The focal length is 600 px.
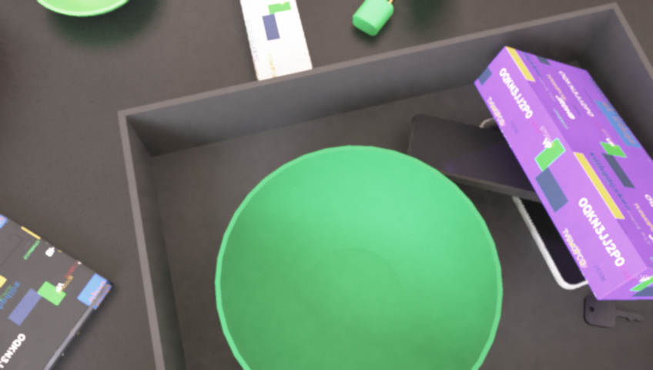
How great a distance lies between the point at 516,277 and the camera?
46.8cm

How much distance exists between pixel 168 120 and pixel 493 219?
0.887 ft

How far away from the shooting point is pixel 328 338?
0.444m

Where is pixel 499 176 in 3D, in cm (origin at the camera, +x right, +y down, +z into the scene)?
(13.0, -0.6, 44.9)

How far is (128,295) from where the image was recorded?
1.515 feet

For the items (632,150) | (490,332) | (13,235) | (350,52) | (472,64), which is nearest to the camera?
(490,332)

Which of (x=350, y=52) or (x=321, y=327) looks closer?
(x=321, y=327)

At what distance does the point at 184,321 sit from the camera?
1.483 feet

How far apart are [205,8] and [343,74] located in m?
0.183

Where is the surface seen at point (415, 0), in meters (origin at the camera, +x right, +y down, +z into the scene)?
(0.085, -0.177, 0.572)

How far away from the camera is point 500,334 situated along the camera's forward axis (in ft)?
1.480

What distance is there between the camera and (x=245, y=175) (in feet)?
1.634

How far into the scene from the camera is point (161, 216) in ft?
1.586

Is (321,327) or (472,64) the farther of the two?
(472,64)

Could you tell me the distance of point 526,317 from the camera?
0.456m

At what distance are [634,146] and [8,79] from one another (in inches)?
20.62

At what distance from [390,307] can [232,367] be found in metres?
0.125
